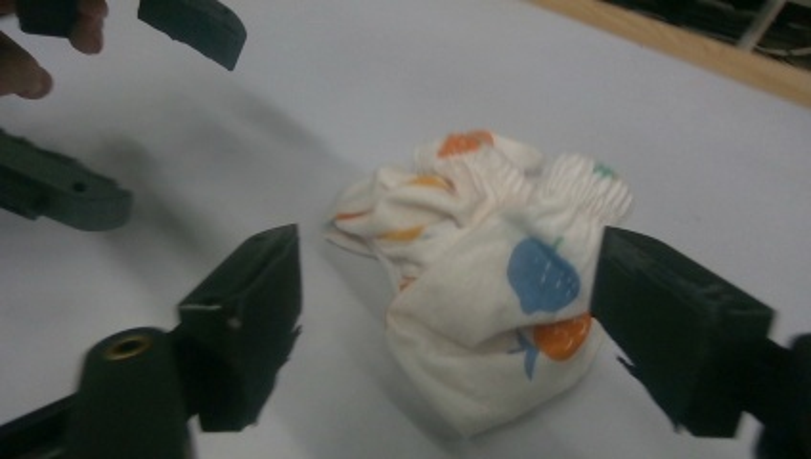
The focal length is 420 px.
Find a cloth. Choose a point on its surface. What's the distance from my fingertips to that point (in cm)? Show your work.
Where the fingertips would meet: pixel (437, 253), depth ≈ 11.2 cm
Cloth: pixel (481, 224), depth ≈ 15.5 cm
Ahead = object depth − fingertip depth = 15.5 − 11.2 = 4.3 cm
Right of the fingertips ≈ 2.0 cm
Down from the fingertips ≈ -0.8 cm
Straight-line distance = √(ahead² + right² + down²) = √(4.3² + 2.0² + (-0.8)²) = 4.8 cm
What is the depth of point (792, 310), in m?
0.186
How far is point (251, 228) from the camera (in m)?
0.210
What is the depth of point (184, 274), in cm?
19.4
